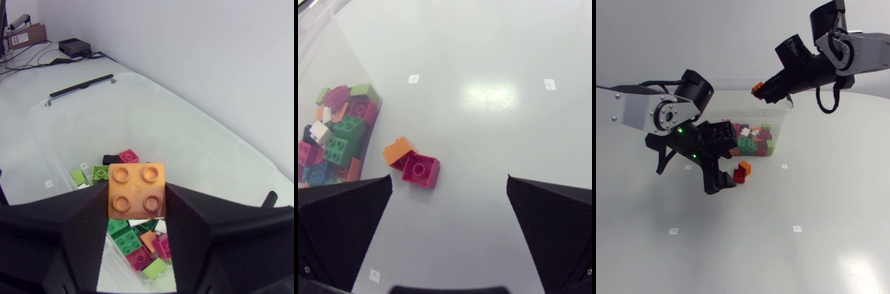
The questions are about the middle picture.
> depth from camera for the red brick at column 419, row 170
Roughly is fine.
About 197 mm from the camera.
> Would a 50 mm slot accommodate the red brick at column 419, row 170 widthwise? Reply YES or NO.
YES.
